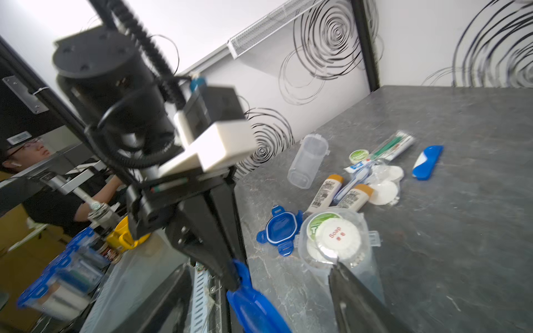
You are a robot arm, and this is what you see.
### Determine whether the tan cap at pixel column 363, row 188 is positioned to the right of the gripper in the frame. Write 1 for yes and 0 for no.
1

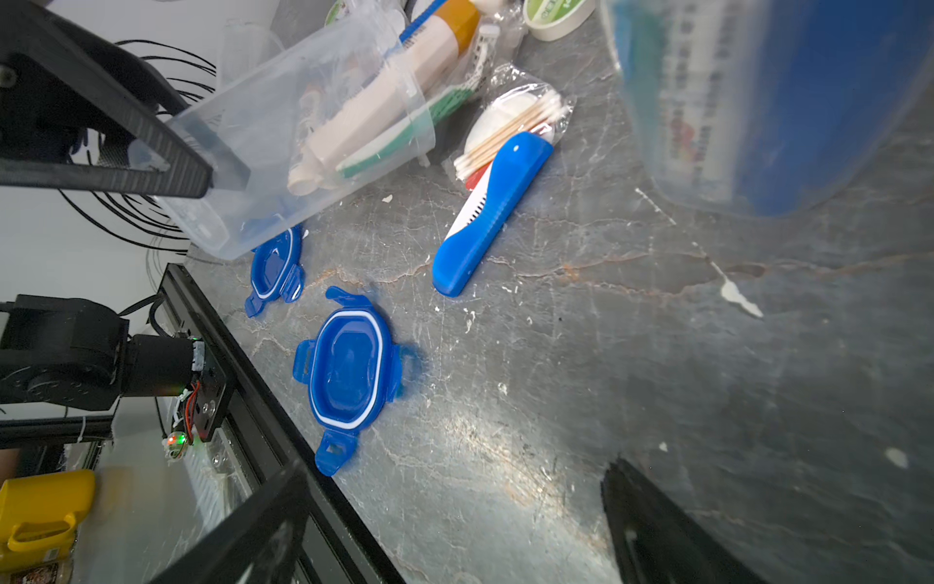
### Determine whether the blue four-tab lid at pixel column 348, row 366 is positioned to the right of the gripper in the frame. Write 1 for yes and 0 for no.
0

